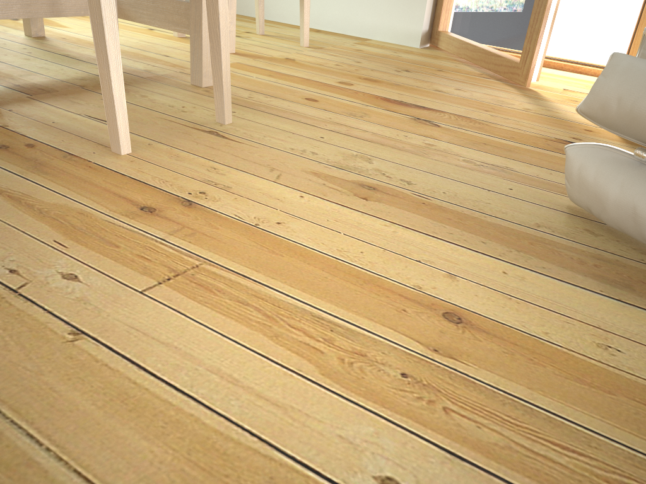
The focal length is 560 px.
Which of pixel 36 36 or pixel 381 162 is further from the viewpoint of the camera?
pixel 36 36

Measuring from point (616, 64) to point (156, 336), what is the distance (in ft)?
2.86

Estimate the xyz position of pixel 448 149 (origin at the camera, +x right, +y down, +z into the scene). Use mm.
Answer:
(312, -189, 1387)

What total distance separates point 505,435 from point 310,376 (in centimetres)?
21

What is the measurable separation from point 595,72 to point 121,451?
8.76ft

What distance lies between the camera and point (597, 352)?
699mm

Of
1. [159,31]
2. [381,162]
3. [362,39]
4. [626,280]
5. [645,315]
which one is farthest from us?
[362,39]

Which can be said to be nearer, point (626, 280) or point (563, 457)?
point (563, 457)

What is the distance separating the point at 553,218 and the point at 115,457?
0.87 m

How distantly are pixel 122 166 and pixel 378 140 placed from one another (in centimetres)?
61

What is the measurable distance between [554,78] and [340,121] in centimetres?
136

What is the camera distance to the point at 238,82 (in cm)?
180

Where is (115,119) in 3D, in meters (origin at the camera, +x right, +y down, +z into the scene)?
(-0.41, -0.21, 1.11)

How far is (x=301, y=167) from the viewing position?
1.18 meters

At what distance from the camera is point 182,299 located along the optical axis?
0.72 m

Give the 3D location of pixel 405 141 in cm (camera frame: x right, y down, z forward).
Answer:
(21, -21, 141)

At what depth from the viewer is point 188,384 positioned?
0.58 meters

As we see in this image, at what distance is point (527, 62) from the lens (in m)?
2.09

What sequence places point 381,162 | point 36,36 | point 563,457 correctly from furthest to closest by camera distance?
point 36,36, point 381,162, point 563,457

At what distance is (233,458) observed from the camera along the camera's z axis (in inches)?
19.9

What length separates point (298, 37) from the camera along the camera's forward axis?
277 centimetres

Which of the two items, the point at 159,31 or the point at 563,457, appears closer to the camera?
the point at 563,457

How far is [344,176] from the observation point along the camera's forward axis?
1.16m
